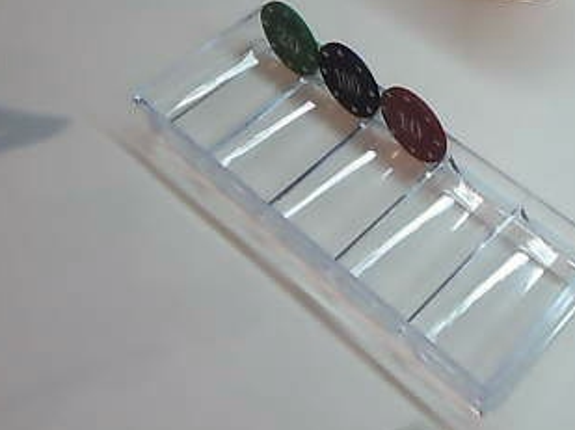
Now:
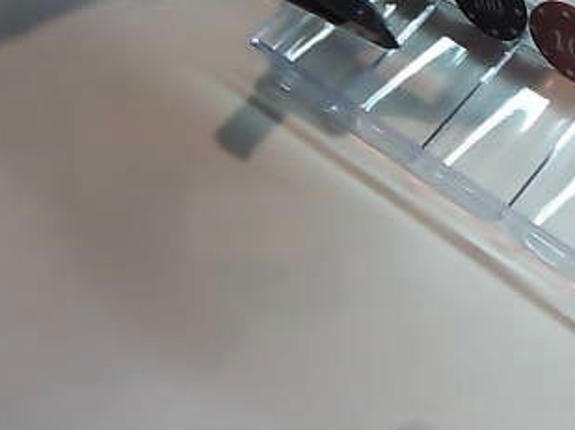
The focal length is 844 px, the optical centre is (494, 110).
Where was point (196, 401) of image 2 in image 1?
[29, 409]
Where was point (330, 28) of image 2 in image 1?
[207, 92]
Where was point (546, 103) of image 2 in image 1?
[387, 172]
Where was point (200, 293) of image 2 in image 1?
[50, 314]
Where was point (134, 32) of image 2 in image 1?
[34, 79]
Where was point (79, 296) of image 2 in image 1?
out of view
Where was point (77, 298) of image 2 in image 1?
out of view
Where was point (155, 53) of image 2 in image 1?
[49, 99]
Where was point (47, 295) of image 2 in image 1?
out of view
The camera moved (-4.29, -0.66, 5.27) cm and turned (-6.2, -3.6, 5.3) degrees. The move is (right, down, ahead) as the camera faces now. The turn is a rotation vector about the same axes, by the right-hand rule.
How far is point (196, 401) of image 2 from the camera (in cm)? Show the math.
In image 1: (29, 409)
Lens distortion: small
Without the rotation = (29, 409) rotated by (6.2, 3.6, -5.3) degrees = (133, 339)
Shift in x = 133 - 196 = -63 px
Pixels from centre = 133 - 494 = -361 px
Depth = (focal length * move right - pixels from centre * move ahead) / shift = (844 * (-4.29) - (-361) * 5.27) / (-63) = (-3620.76 - (-1902.47)) / (-63) = -1718.29 / (-63) = 27.3 cm
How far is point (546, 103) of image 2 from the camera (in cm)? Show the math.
In image 1: (387, 172)
Lens distortion: small
Without the rotation = (387, 172) rotated by (6.2, 3.6, -5.3) degrees = (443, 88)
Shift in x = 443 - 546 = -103 px
Pixels from centre = 443 - 494 = -51 px
Depth = (focal length * move right - pixels from centre * move ahead) / shift = (844 * (-4.29) - (-51) * 5.27) / (-103) = (-3620.76 - (-268.77)) / (-103) = -3351.99 / (-103) = 32.5 cm
